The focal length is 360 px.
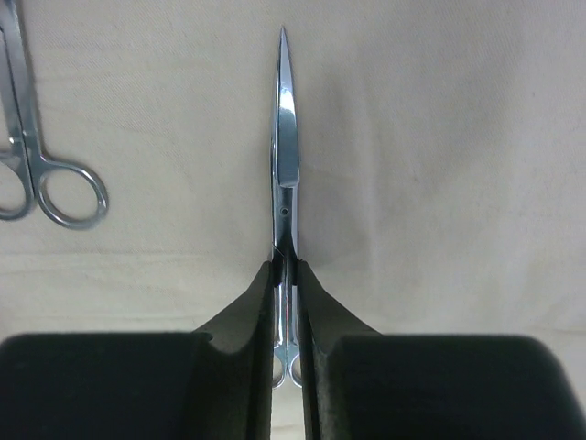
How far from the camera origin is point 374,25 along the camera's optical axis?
10.7 cm

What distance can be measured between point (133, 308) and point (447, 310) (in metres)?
0.143

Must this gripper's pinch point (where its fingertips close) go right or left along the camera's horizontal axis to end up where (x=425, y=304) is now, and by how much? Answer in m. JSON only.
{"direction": "right", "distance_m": 0.062}

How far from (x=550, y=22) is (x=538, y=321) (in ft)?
0.410

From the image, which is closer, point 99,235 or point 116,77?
point 116,77

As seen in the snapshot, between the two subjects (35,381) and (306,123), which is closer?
(35,381)

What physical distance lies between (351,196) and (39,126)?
0.114 metres

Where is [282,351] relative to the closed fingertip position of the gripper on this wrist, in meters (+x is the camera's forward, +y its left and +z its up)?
(0.020, 0.002, -0.043)

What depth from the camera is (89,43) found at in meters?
0.111

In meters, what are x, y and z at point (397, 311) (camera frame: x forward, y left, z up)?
(0.159, -0.049, -0.042)

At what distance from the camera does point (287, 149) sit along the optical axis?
0.406 feet

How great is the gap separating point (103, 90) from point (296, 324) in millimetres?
120

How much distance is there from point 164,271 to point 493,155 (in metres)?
0.136

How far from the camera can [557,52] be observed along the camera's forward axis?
0.109 m

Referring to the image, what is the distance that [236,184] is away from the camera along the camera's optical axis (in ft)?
0.433

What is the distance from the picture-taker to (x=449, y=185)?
0.131m

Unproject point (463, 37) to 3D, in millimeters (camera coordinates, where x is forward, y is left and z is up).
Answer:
(108, -54, 56)

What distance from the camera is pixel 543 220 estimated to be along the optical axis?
13.7 cm

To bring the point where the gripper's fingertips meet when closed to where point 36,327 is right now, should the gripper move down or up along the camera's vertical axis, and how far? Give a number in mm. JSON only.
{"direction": "down", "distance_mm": 32}

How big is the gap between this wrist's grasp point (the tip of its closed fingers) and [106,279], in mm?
79

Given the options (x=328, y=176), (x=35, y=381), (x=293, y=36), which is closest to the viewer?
(x=35, y=381)

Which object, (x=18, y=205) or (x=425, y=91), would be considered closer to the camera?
(x=425, y=91)

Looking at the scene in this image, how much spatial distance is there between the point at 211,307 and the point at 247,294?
0.064 m

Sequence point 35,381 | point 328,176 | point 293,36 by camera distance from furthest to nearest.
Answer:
point 328,176, point 293,36, point 35,381

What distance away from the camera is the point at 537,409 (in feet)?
0.096

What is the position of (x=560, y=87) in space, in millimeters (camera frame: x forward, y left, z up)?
(114, -89, 43)

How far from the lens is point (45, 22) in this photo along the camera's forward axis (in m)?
0.108
